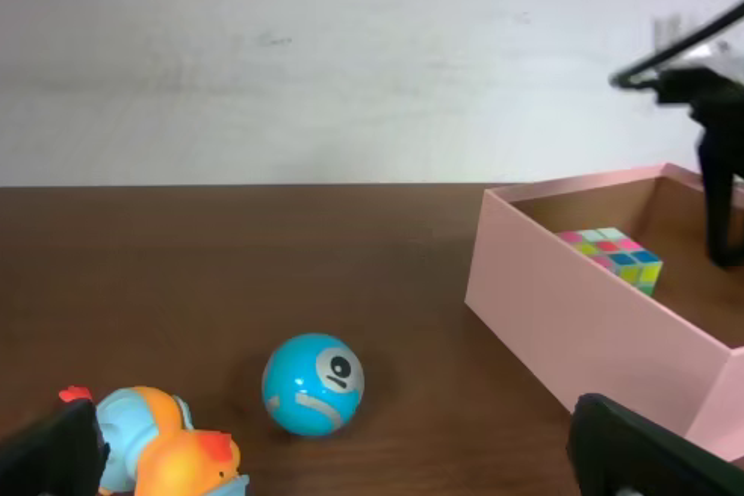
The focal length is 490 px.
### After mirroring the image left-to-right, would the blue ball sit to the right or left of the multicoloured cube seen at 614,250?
Right

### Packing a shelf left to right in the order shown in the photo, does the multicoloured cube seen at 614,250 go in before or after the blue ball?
After

